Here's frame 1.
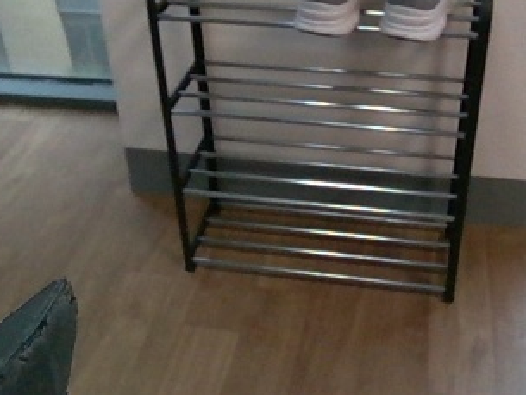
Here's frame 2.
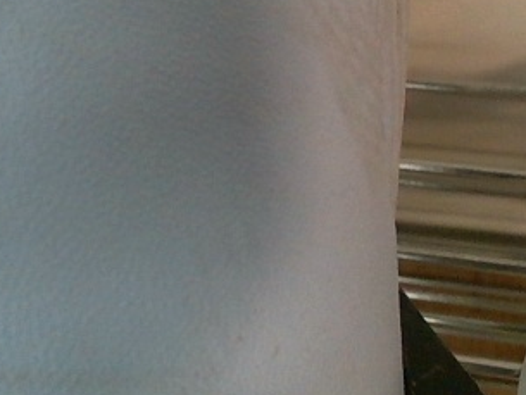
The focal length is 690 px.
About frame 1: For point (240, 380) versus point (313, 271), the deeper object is point (313, 271).
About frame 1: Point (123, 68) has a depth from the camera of 4 feet.
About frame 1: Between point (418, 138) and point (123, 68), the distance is 2 feet.
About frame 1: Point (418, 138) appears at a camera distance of 4 feet.
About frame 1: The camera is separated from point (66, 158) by 5 feet.
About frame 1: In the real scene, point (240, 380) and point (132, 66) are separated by 2 feet, point to point.
